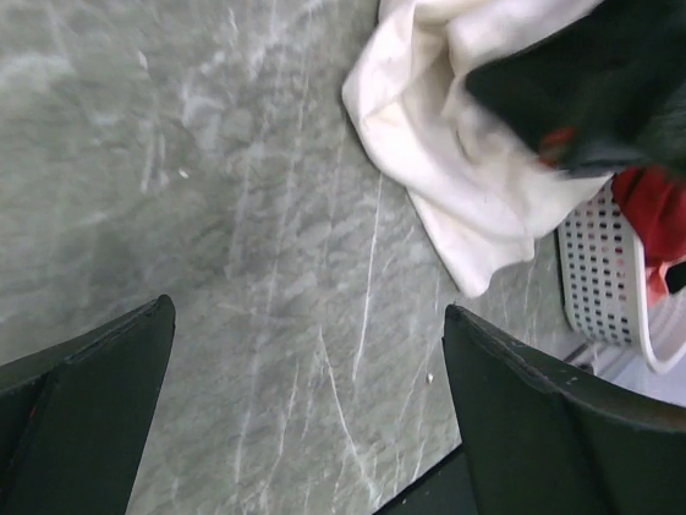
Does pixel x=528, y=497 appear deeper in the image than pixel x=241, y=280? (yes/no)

No

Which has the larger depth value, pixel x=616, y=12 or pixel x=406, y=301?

Pixel x=406, y=301, I'd say.

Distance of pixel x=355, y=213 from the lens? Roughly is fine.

Roughly 318 millimeters.

